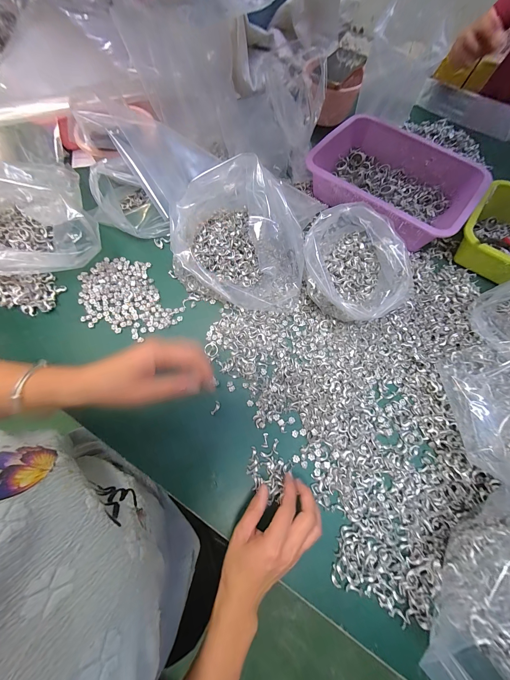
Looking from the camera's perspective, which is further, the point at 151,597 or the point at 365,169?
the point at 365,169

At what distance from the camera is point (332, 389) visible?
14.20 inches

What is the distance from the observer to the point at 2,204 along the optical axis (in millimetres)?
452

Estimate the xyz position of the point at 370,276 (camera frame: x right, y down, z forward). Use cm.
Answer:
(17.1, -9.4, 37.3)

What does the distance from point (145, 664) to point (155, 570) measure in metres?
0.05

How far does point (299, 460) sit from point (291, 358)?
0.483ft

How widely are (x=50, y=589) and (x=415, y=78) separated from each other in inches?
32.11

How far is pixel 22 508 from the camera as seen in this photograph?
0.16 m

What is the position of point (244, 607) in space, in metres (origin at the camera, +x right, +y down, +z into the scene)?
(-0.010, 0.270, 0.254)

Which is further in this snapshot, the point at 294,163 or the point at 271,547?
the point at 294,163

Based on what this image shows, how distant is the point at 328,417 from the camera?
13.98 inches

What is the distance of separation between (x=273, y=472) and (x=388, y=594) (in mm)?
180

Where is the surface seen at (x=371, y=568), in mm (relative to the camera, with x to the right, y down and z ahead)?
(138, 270, 297)

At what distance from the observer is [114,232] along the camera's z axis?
0.48m

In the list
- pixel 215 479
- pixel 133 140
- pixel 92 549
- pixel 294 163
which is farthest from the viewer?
pixel 294 163

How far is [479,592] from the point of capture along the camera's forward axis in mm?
267

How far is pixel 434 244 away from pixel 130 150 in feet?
1.91

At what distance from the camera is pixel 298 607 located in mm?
843

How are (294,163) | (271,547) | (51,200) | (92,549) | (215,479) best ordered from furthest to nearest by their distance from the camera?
1. (294,163)
2. (51,200)
3. (215,479)
4. (271,547)
5. (92,549)

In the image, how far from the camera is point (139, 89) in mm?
491

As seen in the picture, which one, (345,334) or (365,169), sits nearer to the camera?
(345,334)

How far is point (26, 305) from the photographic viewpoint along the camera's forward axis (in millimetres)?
417

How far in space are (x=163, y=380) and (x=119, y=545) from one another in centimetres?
12.7
